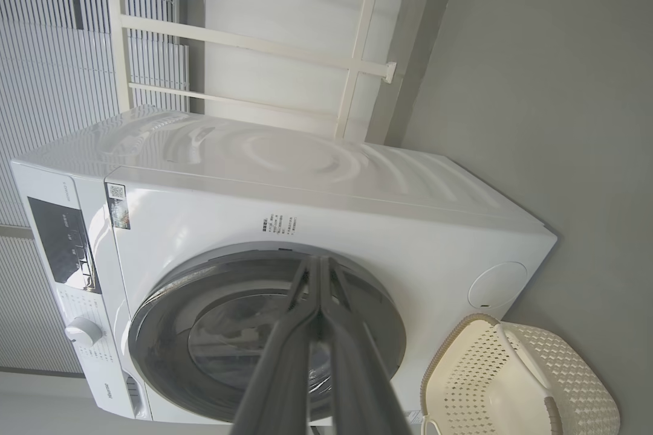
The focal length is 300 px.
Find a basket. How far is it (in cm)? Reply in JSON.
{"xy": [509, 382], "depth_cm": 56.3}
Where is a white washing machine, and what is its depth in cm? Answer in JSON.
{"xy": [184, 203], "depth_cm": 38.9}
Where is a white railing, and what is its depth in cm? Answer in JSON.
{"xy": [125, 22], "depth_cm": 106.7}
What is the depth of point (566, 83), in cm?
50.1
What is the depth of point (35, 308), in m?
1.755
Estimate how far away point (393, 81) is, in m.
1.125
